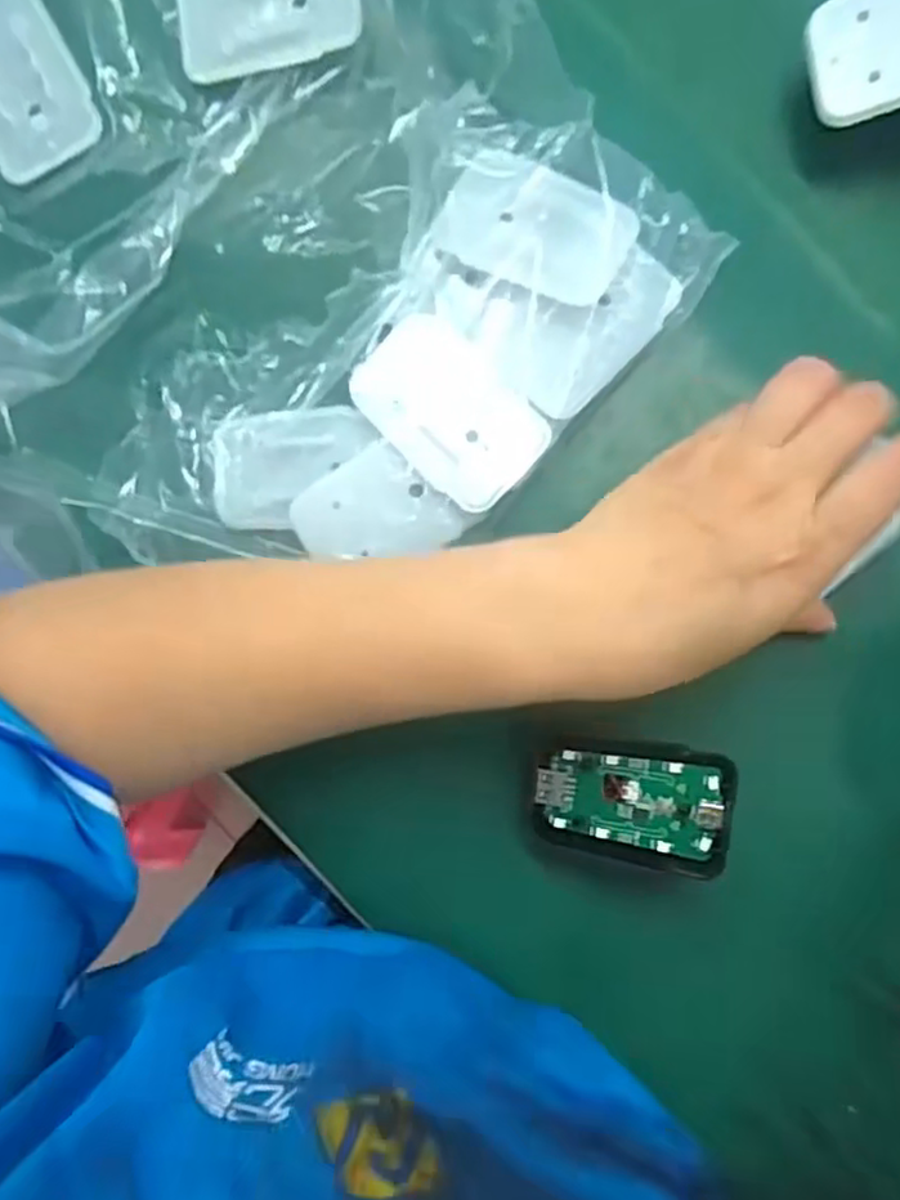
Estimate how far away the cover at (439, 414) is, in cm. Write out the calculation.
Opposite edges: (380, 343), (517, 483)
Physical span ≈ 7.3 cm
Span in pixels = √((517 − 380)² + (483 − 343)²) = 196 px
Focal length ≈ 830 px
Distance = focal length × physical span / span in pixels = 830 × 7.3 / 196 = 30.9 cm
